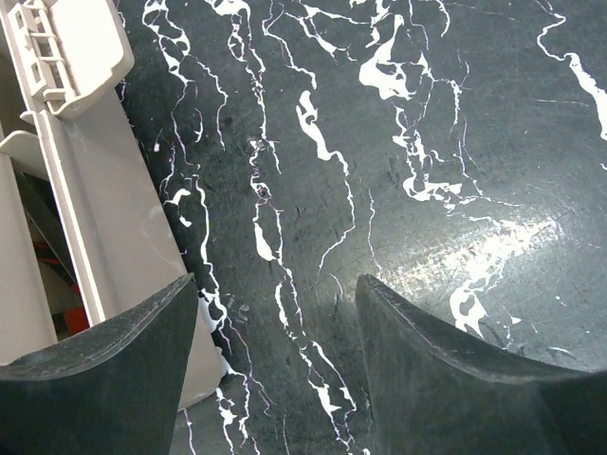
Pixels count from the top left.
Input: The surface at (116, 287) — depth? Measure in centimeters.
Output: around 18.9 cm
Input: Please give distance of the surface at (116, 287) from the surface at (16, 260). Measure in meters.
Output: around 0.062 m
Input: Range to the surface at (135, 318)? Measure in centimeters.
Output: around 9.8 cm
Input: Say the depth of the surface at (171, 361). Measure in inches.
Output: around 4.4 in
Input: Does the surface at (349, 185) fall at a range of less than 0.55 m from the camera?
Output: yes
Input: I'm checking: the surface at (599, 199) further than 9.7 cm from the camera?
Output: yes
